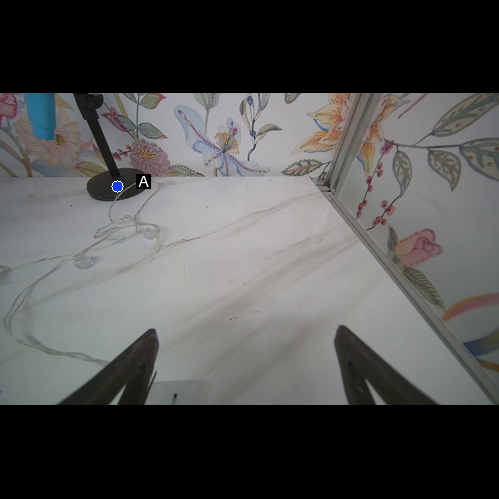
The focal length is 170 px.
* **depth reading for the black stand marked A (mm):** 338
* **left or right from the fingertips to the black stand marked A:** left
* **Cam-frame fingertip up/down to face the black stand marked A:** up
